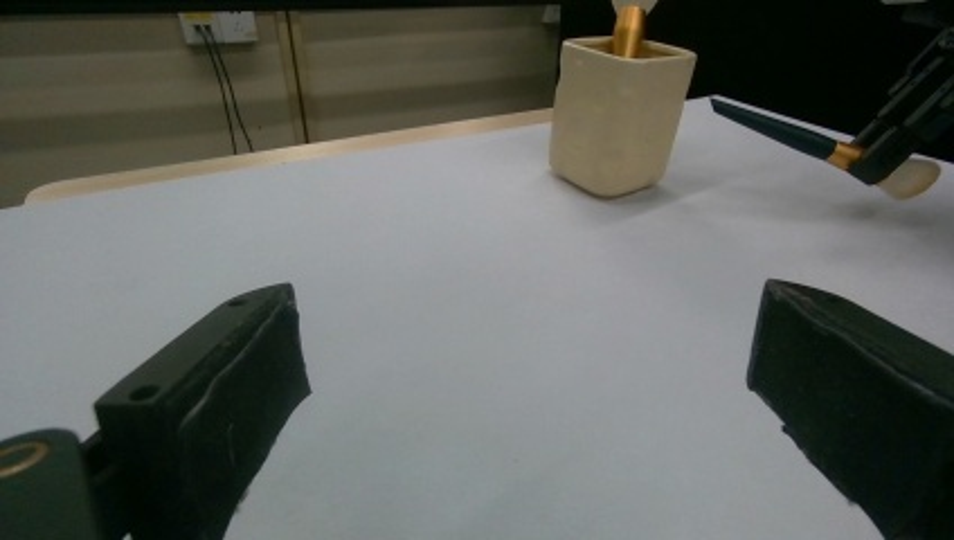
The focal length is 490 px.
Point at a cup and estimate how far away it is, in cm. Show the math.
Position in the image: (622, 95)
Edge pixels: (607, 195), (628, 60)
Span in the image = √((628 − 607)² + (195 − 60)²) = 137 px
Real span ≈ 10.1 cm
Depth = focal length × real span ÷ span in the image = 490 × 10.1 ÷ 137 = 36.1 cm
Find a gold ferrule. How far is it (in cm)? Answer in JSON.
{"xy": [633, 28], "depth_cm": 38.0}
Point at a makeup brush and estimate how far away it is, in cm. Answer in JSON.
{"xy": [916, 174], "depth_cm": 35.3}
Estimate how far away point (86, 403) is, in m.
0.207
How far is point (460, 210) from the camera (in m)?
0.371
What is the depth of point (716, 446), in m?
0.205
